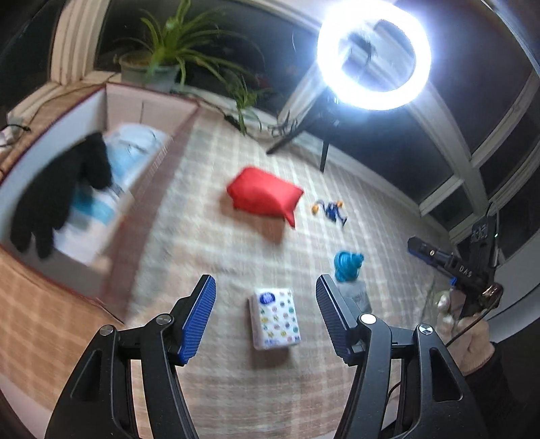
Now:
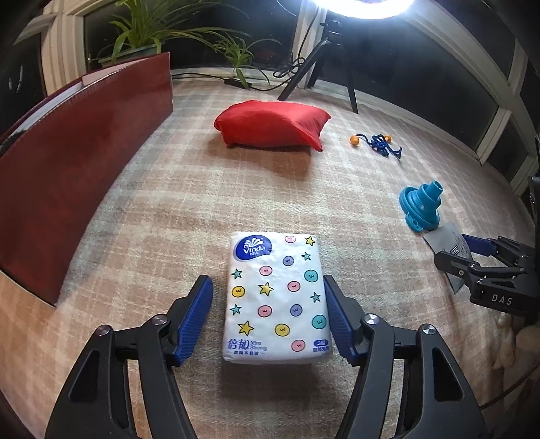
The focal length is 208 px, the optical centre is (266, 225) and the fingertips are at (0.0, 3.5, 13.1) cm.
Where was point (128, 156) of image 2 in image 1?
[159, 199]
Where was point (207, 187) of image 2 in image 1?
[224, 244]
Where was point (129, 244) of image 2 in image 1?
[180, 281]
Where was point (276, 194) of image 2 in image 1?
[263, 253]
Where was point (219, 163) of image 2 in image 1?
[229, 223]
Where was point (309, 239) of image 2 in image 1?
[289, 290]
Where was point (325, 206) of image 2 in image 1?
[289, 263]
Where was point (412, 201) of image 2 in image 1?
[342, 262]
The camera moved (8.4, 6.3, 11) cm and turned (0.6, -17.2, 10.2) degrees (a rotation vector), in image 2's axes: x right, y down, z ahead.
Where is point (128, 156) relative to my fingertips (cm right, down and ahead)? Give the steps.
Same point in image 1: (159, 199)
Lens distortion: too large to triangulate
Estimated depth ≈ 18.2 cm
Right of the camera ≈ -15.1 cm
Down from the camera ≈ -7.5 cm
Offset = (right, down, depth) − fingertips = (-15.1, -7.5, 18.2) − (0.0, 3.5, 13.1) = (-15.1, -11.0, 5.1) cm
Between the fingers? no
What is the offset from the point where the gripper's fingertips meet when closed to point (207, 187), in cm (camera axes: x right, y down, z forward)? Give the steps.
Same point in image 1: (224, 244)
Lens distortion: small
Without the rotation = (224, 244) rotated by (-0.6, 17.2, -10.2) degrees = (291, 247)
Shift in x = 291 − 207 = 84 px
Pixels from centre = 291 − 266 = 25 px
Depth = (focal length × move right − pixels from centre × move ahead) / shift = (208 × 8.4 − 25 × 11) / 84 = (1747.2 − 275) / 84 = 1472.2 / 84 = 17.5 cm
Right of the camera ≈ -5.2 cm
Down from the camera ≈ -3.3 cm
Offset = (right, down, depth) − fingertips = (-5.2, -3.3, 17.5) − (0.0, 3.5, 13.1) = (-5.2, -6.8, 4.4) cm
Between the fingers? no
